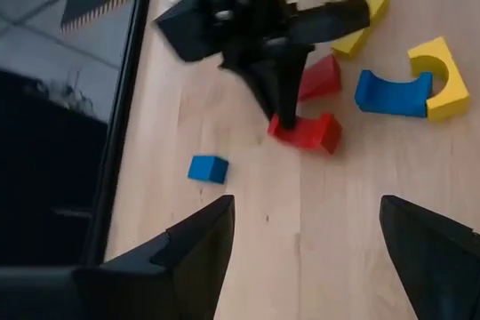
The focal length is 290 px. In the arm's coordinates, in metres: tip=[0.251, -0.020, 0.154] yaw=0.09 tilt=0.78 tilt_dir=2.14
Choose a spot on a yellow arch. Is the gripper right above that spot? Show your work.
Yellow arch: pixel (443, 74)
Where the gripper would land: (368, 239)
Offset right in the picture ≈ 0.078 m
Offset up in the picture ≈ 0.134 m
Picture right, in the arm's axes = (cos(yaw), sin(yaw)) = (cos(0.09), sin(0.09)) = (0.996, 0.090)
Picture up, in the arm's axes = (-sin(yaw), cos(yaw)) = (-0.090, 0.996)
Move = offset right × picture right + offset up × picture up = 0.078 × (0.996, 0.090) + 0.134 × (-0.090, 0.996) = (0.066, 0.140) m
Target = tip + move = (0.251, -0.020) + (0.066, 0.140) = (0.317, 0.120) m
Length of the move = √(0.066² + 0.140²) = 0.155 m
Lined up (within 0.02 m)? 0.155 ≥ 0.02, so no
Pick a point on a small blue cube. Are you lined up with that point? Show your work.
Small blue cube: pixel (207, 168)
Where the gripper would land: (368, 239)
Offset right in the picture ≈ -0.167 m
Offset up in the picture ≈ 0.081 m
Picture right, in the arm's axes = (cos(yaw), sin(yaw)) = (cos(0.09), sin(0.09)) = (0.996, 0.090)
Picture up, in the arm's axes = (-sin(yaw), cos(yaw)) = (-0.090, 0.996)
Move = offset right × picture right + offset up × picture up = -0.167 × (0.996, 0.090) + 0.081 × (-0.090, 0.996) = (-0.174, 0.066) m
Target = tip + move = (0.251, -0.020) + (-0.174, 0.066) = (0.077, 0.046) m
Length of the move = √((-0.174)² + 0.066²) = 0.186 m
Lined up (within 0.02 m)? 0.186 ≥ 0.02, so no
